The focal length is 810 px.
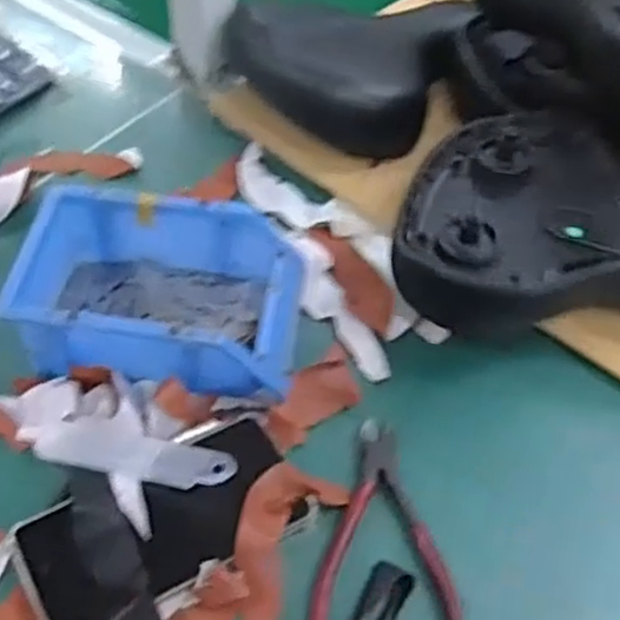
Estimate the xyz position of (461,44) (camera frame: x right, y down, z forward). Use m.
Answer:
(0.125, -0.223, 0.703)

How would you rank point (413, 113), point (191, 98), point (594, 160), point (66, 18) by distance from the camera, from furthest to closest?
point (66, 18), point (191, 98), point (413, 113), point (594, 160)

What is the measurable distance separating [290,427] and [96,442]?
0.121 m

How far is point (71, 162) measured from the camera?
0.660 meters

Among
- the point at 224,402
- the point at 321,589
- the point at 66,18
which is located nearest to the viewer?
the point at 321,589

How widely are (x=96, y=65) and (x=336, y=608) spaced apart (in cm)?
58.3

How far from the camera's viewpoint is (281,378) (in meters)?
0.511

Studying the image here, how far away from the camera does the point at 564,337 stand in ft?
1.833

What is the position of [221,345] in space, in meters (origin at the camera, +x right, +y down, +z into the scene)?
(-0.053, 0.021, 0.474)

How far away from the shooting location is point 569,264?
526mm

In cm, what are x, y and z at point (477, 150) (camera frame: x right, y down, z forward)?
(12.1, -11.6, 61.2)

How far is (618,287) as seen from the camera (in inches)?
21.16

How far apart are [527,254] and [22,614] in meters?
0.375

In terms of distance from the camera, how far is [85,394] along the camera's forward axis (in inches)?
20.27

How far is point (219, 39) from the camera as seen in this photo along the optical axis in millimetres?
704

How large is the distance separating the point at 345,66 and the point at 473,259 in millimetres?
205

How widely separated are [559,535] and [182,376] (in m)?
0.270

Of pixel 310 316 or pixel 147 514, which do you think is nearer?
pixel 147 514

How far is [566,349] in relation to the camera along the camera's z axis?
56.0 centimetres

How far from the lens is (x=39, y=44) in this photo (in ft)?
2.600

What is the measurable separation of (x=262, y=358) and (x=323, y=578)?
135mm

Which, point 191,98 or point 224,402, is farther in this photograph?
point 191,98

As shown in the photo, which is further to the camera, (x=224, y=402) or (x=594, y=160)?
(x=594, y=160)
